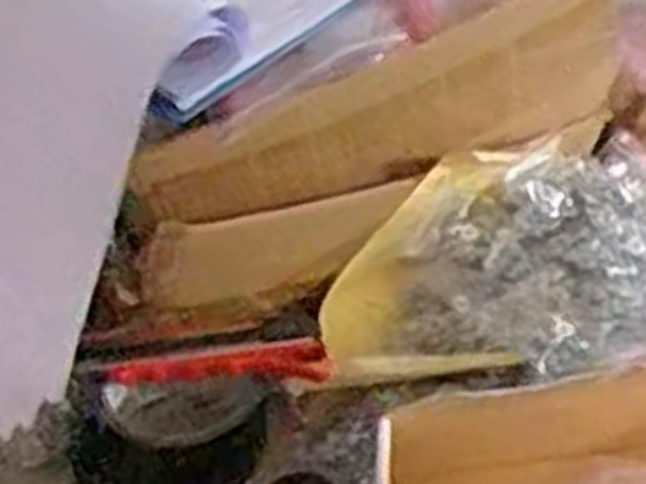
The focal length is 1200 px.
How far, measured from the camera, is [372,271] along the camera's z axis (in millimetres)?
721

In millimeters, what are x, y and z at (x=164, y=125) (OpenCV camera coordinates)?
(-78, -58, 597)

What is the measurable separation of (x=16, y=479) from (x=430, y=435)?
233mm

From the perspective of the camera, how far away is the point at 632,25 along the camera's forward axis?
32.00 inches

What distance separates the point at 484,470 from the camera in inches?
23.49

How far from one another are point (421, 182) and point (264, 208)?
9.3 cm

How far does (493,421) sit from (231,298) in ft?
0.591

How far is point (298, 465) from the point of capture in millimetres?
662

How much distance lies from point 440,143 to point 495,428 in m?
0.170

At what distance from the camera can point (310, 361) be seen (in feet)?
2.140

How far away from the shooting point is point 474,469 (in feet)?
1.954

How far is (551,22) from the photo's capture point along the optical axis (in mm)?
659

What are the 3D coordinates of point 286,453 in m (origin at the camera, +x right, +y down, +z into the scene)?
(-0.019, 0.115, 0.667)

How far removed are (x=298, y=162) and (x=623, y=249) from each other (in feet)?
0.621

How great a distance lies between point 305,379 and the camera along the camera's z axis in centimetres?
66.7

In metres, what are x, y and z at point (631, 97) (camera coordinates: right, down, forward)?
(0.197, -0.092, 0.749)

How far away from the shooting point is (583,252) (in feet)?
2.207

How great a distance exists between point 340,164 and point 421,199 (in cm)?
6.1
